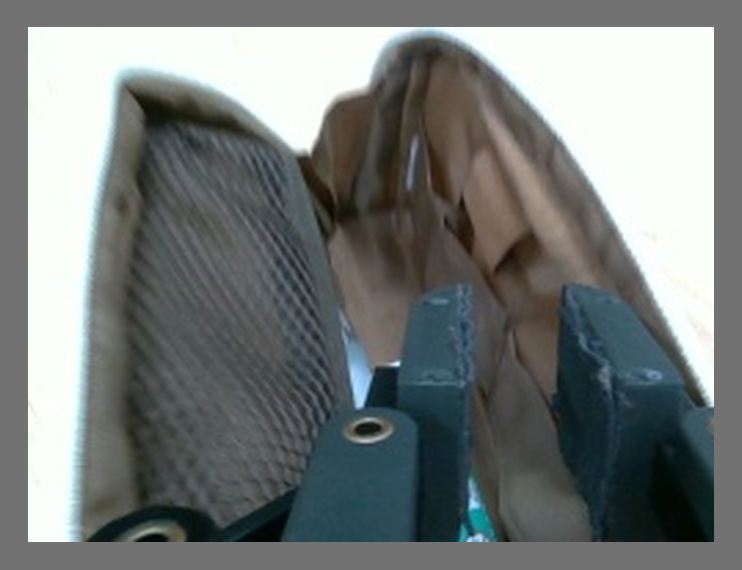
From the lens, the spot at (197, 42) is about 34.2 cm away.
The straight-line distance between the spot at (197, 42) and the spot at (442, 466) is 32.3 cm.
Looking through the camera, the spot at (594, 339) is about 8.2 cm away.
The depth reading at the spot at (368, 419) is 7.4 cm.
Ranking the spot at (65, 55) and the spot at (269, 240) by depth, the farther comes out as the spot at (65, 55).
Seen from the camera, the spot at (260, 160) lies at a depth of 18.2 cm.
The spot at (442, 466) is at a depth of 7.7 cm.
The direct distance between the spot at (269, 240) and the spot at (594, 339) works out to 10.4 cm.
